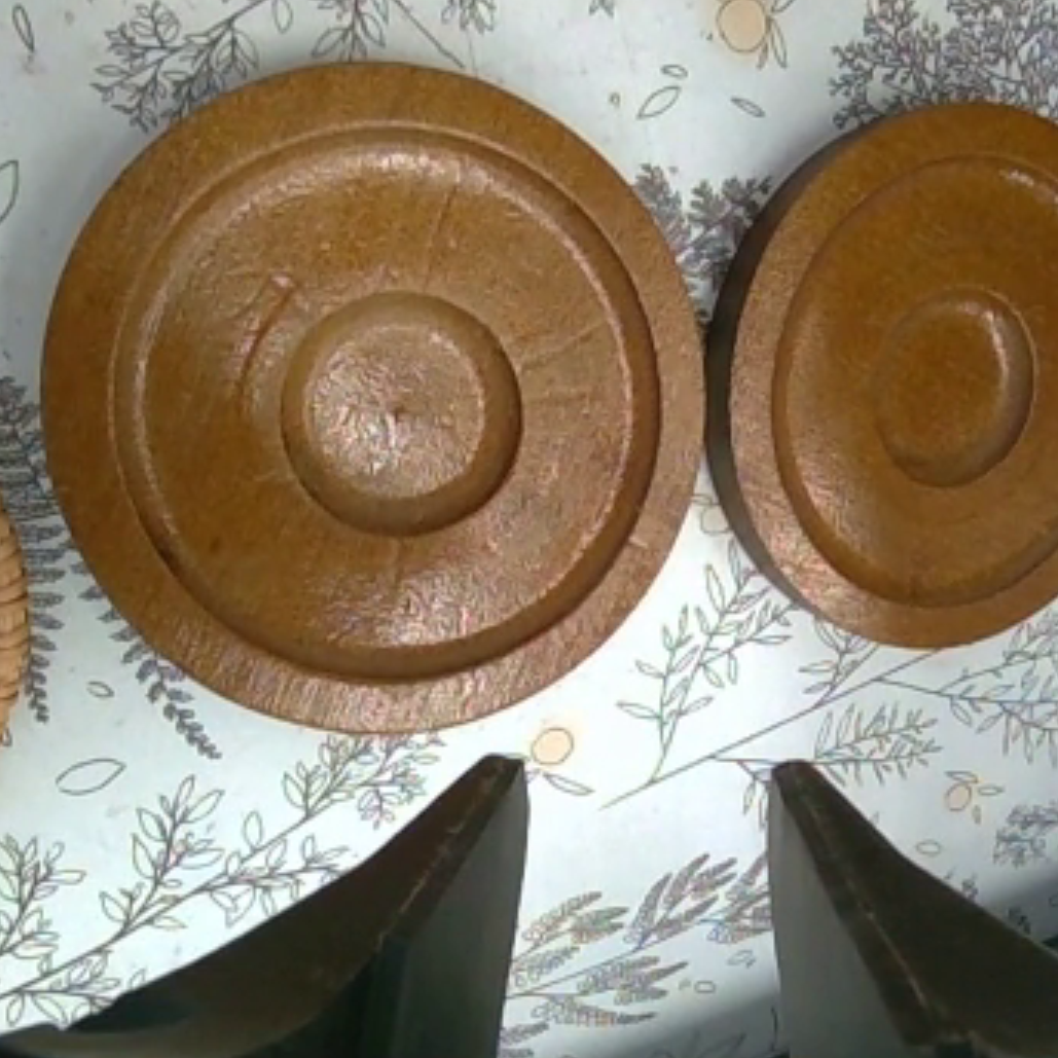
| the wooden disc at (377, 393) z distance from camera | 0.199m |
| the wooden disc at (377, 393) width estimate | 0.106m |
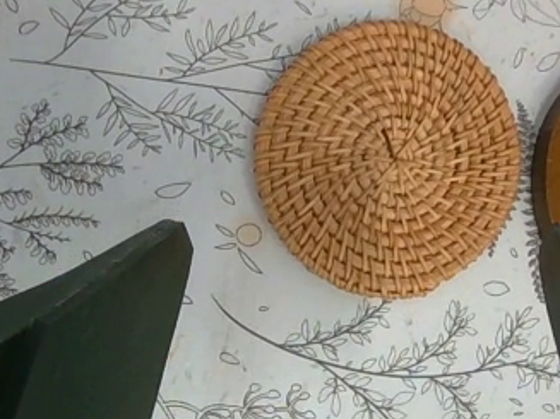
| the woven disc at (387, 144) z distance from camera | 0.237m |
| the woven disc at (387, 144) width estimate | 0.096m |
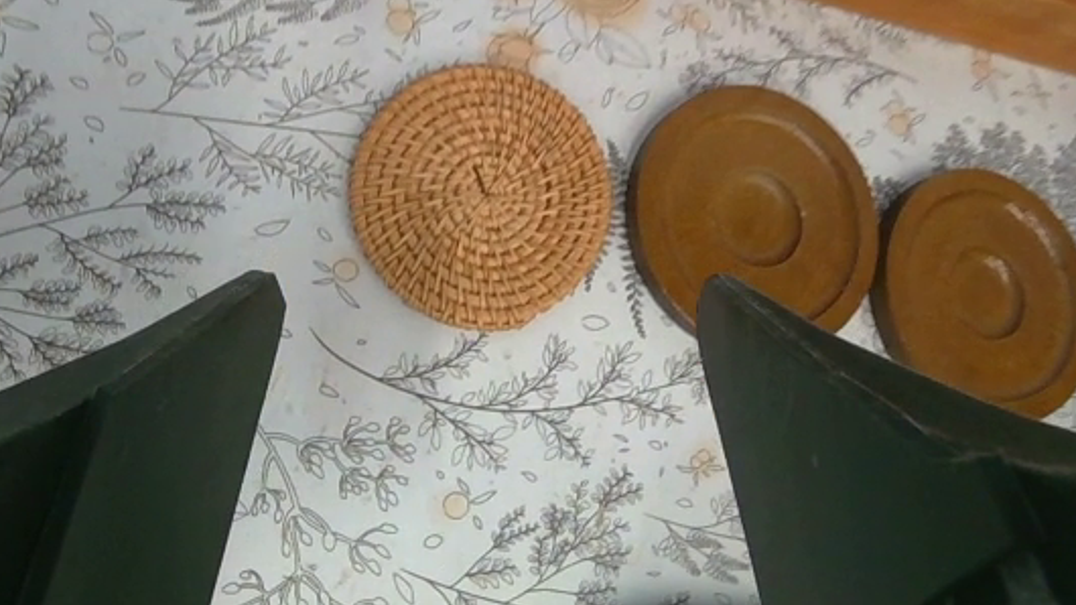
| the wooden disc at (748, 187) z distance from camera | 0.321m |
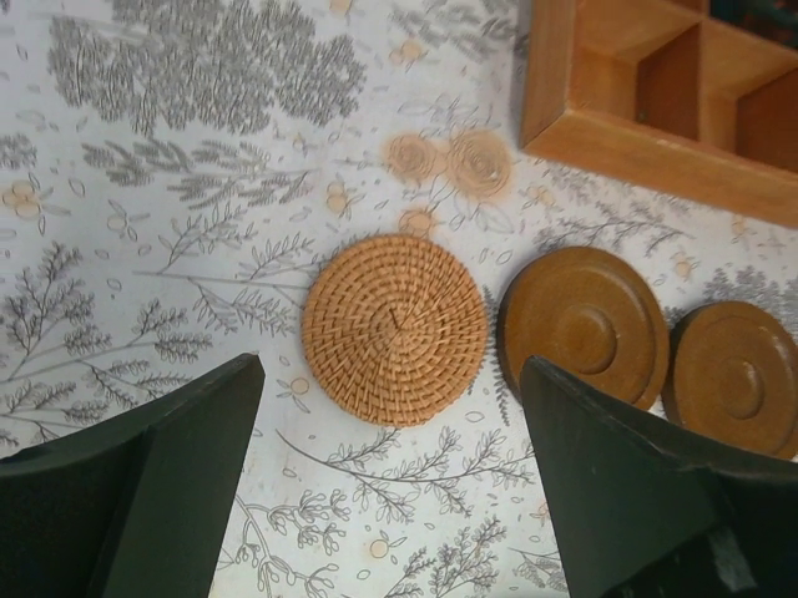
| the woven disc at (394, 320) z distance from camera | 0.251m |
